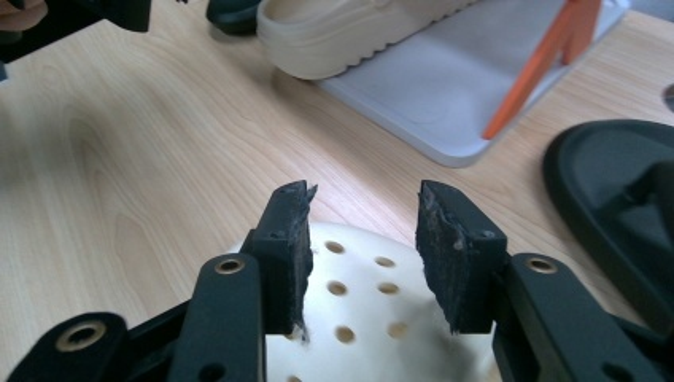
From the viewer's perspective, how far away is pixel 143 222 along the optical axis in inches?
10.27

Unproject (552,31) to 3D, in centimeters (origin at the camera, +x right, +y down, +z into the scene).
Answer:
(13.2, -9.7, 20.9)

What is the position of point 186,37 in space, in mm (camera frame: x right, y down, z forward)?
(-173, -177, 398)

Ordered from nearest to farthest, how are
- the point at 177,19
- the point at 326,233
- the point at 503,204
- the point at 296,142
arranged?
1. the point at 326,233
2. the point at 503,204
3. the point at 296,142
4. the point at 177,19

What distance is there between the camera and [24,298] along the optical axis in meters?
0.239

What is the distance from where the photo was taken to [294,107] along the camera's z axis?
30.8 centimetres

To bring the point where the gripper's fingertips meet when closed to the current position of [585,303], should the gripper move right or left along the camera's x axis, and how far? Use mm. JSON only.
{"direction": "right", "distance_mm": 33}

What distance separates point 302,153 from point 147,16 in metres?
0.136

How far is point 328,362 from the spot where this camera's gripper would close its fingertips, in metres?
0.058

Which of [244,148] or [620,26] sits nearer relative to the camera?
[244,148]

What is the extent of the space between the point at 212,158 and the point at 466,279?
25.4 cm

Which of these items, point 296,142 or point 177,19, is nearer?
point 296,142

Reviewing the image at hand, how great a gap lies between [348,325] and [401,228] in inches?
4.79

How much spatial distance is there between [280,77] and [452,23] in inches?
6.88

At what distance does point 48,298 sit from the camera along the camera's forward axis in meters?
0.236

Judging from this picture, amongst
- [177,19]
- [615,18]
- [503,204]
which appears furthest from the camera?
[177,19]

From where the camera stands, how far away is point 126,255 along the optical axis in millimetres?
247

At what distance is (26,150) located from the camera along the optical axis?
0.326 m

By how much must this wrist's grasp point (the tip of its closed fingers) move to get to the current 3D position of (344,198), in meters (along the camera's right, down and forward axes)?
(-0.003, -0.001, 0.137)

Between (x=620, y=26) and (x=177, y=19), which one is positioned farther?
(x=177, y=19)

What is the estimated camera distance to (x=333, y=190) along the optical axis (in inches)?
10.01

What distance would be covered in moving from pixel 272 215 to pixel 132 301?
0.198 meters

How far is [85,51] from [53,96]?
77 mm

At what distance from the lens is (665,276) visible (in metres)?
0.170

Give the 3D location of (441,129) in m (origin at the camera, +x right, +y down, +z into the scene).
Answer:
(0.078, -0.045, 0.258)

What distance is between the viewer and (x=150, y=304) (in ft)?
0.734

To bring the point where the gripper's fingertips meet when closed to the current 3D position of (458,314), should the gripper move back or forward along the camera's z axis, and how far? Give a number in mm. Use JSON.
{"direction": "back", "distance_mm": 34}
